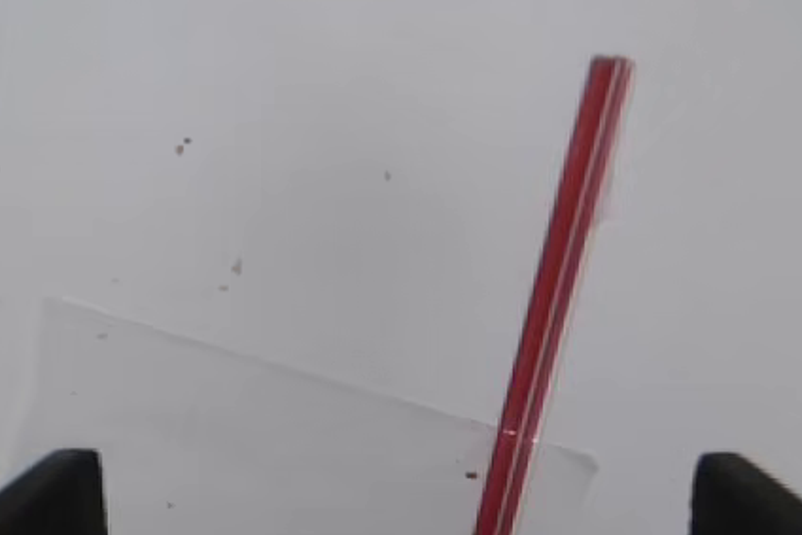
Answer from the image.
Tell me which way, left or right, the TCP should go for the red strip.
right
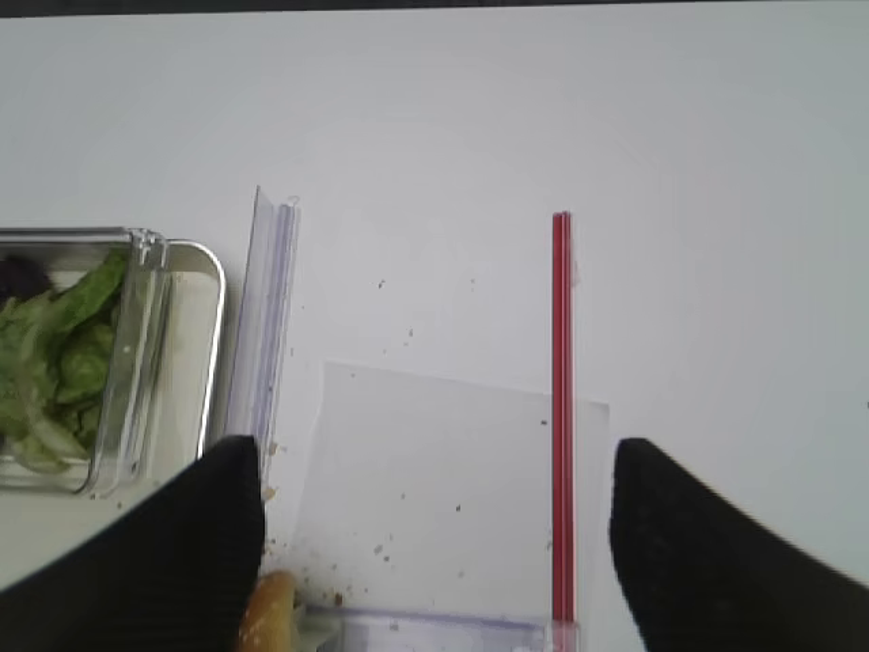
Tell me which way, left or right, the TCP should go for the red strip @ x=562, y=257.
right
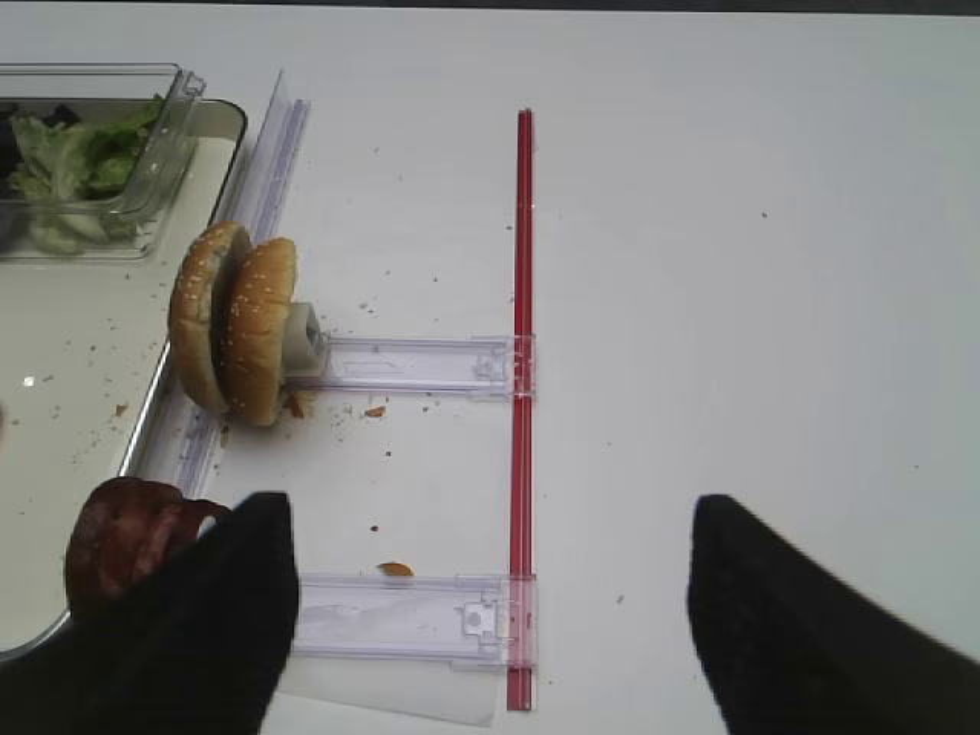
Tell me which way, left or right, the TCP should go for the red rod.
right
